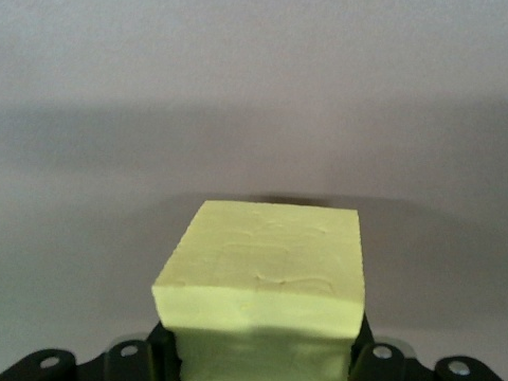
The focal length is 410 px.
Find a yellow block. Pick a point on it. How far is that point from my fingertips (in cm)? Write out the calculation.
Where the fingertips would meet: at (268, 326), depth ~ 16.4 cm
Yellow block: at (259, 289), depth ~ 11.4 cm
Ahead = object depth - fingertip depth = 11.4 - 16.4 = -5.0 cm
Right of the fingertips ~ 0.1 cm
Down from the fingertips ~ -2.9 cm
Total distance = sqrt(ahead**2 + right**2 + down**2) = sqrt((-5.0)**2 + 0.1**2 + (-2.9)**2) = 5.8 cm
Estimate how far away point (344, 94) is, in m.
0.181
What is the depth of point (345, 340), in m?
0.118
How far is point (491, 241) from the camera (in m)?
0.200
